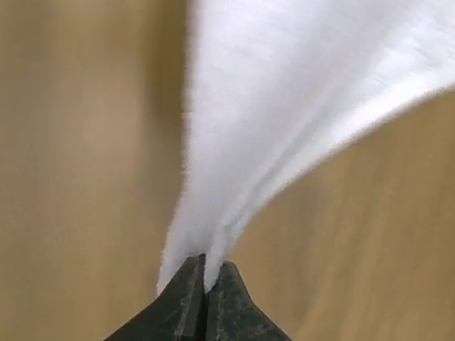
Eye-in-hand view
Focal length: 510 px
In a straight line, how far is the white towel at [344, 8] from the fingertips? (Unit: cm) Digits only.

9.7

